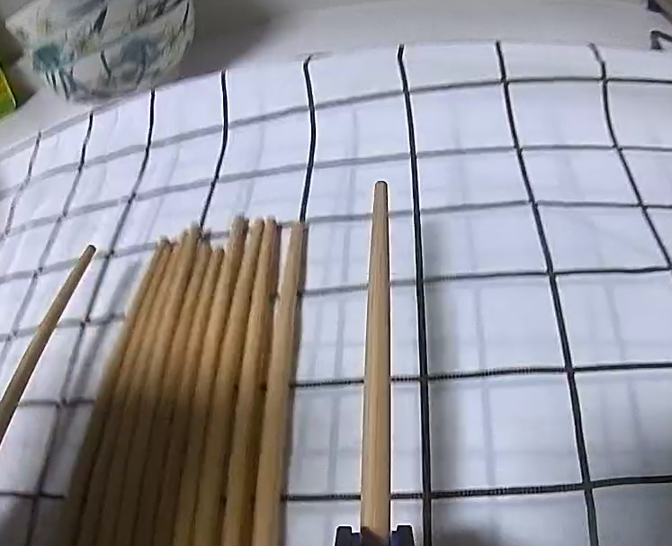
**Question:** Report the depth value at the spot at pixel (208,43). Answer in centimeters. Format: JSON
**Answer:** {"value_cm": 40.5}

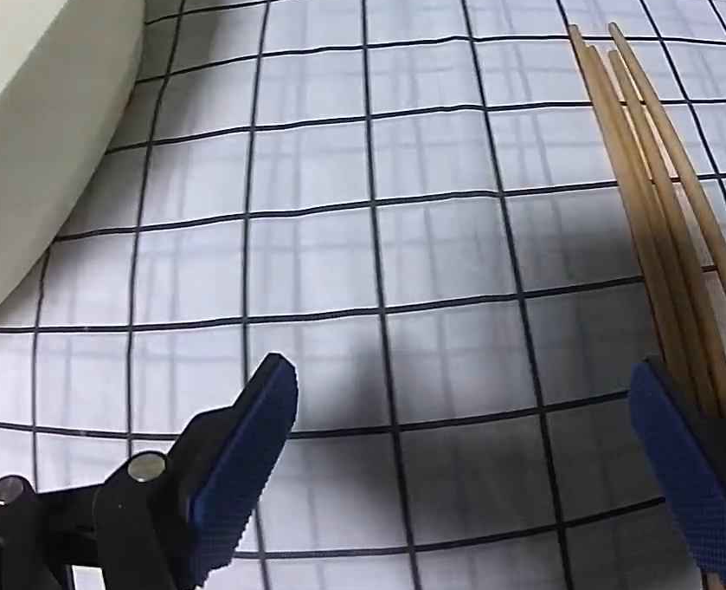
**Question:** Report the depth value at the long cream oval tub at (59,126). Answer in centimeters. Format: JSON
**Answer:** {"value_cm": 15.8}

